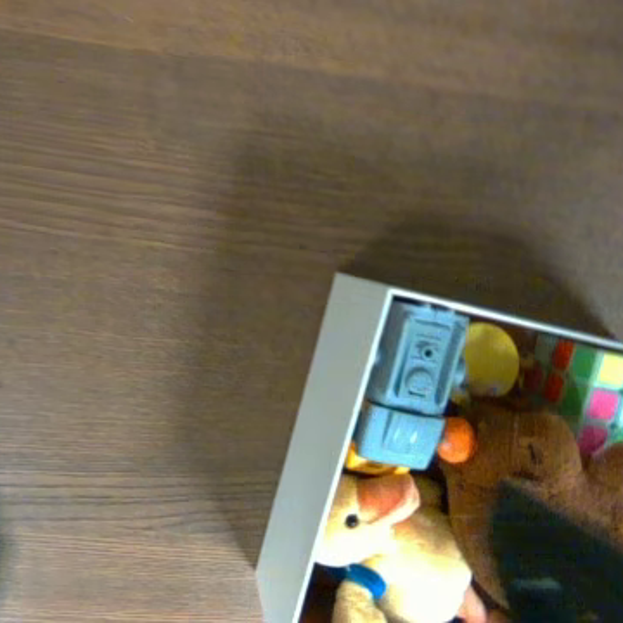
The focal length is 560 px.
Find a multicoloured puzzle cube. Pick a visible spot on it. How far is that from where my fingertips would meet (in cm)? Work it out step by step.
Where the fingertips would meet: pixel (239, 511), depth ≈ 9.5 cm
Multicoloured puzzle cube: pixel (618, 395), depth ≈ 28.8 cm
Ahead = object depth - fingertip depth = 28.8 - 9.5 = 19.3 cm
Right of the fingertips ≈ 19.4 cm
Down from the fingertips ≈ 0.9 cm
Total distance = √(ahead² + right² + down²) = √(19.3² + 19.4² + 0.9²) = 27.4 cm
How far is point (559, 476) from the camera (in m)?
0.268
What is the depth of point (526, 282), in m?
0.337
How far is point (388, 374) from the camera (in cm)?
26.1
